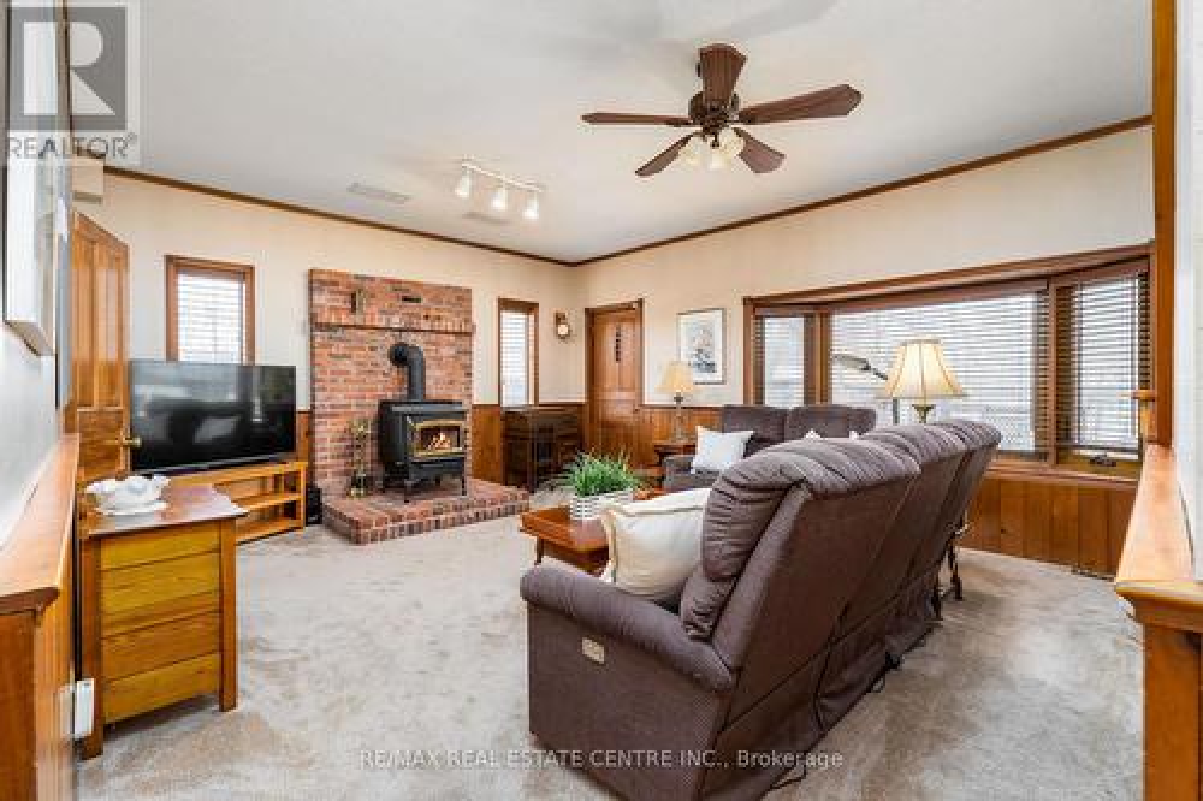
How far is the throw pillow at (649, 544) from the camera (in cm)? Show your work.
Endpoints: (660, 495), (660, 599)
True span: about 28.3 cm
Apparent span = 599 - 495 = 104 px
Focal length: about 570 px
Depth = focal length * true span / apparent span = 570 * 28.3 / 104 = 155.1 cm
